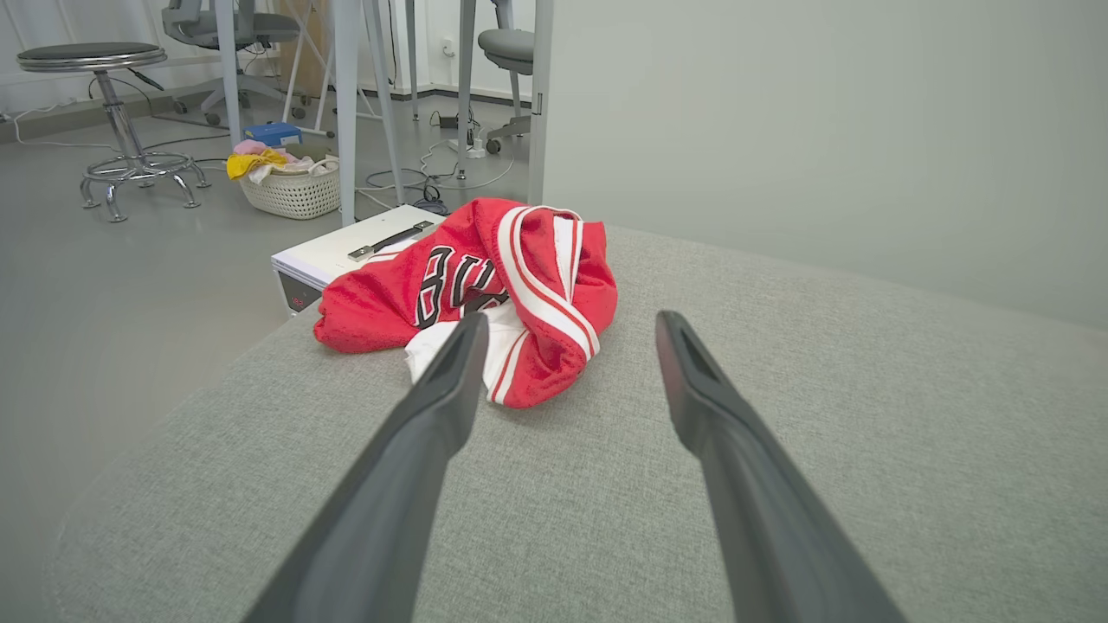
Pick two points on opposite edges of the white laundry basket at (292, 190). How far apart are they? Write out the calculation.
Physical size ~ 13.5 cm
Edges: (289, 173), (298, 219)
Size in the image = sqrt((298 - 289)**2 + (219 - 173)**2) = 47 px
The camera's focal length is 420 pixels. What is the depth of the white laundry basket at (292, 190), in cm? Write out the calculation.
Distance from the camera = focal length * physical size / size in the image = 420 * 13.5 / 47 = 120.6 cm
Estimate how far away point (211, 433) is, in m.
0.245
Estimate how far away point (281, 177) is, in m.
1.181
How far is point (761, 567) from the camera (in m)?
0.054
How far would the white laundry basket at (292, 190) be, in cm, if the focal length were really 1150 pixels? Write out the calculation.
Distance from the camera = focal length * physical size / size in the image = 1150 * 13.5 / 47 = 330.3 cm
